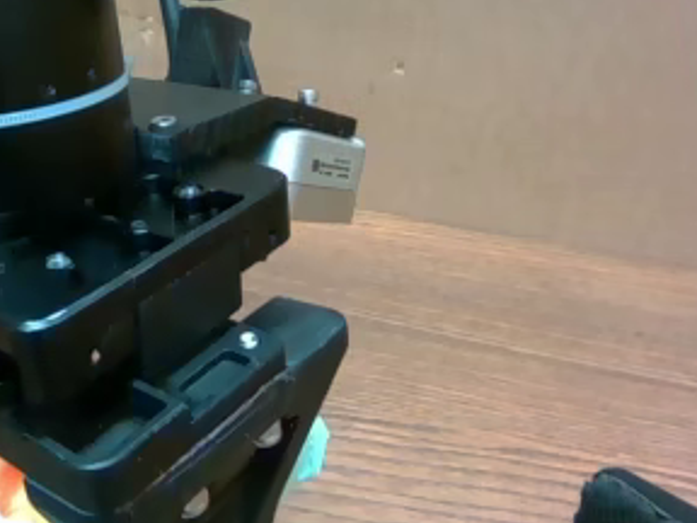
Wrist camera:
camera to the point at 306,56 distance pls
Answer in metres. Answer: 0.591 m
camera to the point at 204,453 distance pls
Answer in metres. Answer: 0.121 m
camera to the point at 25,439 distance pls
Answer in metres. Answer: 0.111 m
camera to the point at 100,274 distance pls
Answer in metres. Answer: 0.118 m
